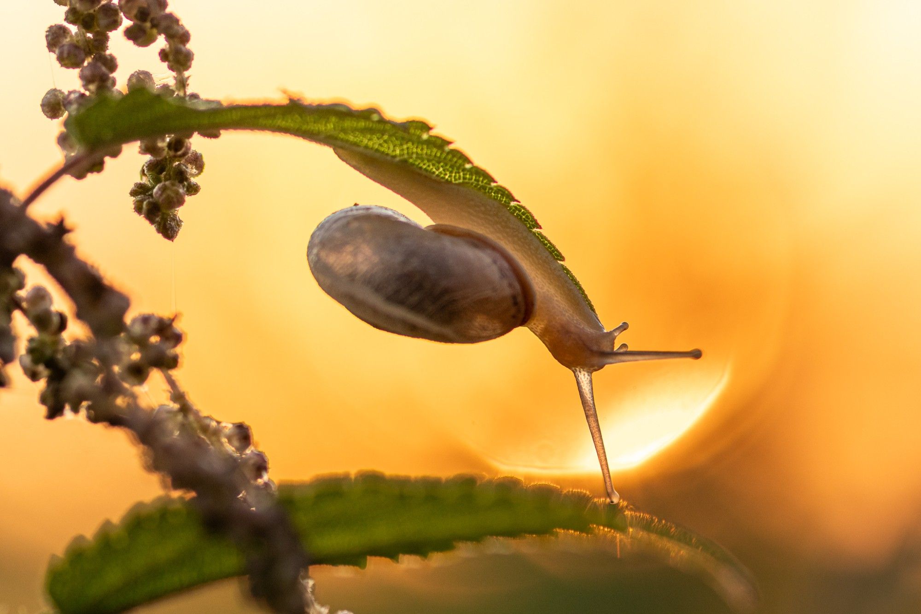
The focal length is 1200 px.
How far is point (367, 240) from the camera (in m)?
0.07
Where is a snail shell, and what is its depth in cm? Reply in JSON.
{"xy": [419, 277], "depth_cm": 7.4}
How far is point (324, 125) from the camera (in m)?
0.06
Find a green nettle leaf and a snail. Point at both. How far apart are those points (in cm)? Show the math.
Green nettle leaf: at (304, 125), depth ~ 5.9 cm
Snail: at (461, 277), depth ~ 7.7 cm
Offset in the image plane ~ 1.1 cm
Depth offset = 7.7 - 5.9 = 1.8 cm
Distance = sqrt(offset in the image plane**2 + depth offset**2) = sqrt(1.1**2 + 1.8**2) = 2.1 cm
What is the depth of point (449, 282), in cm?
7.5
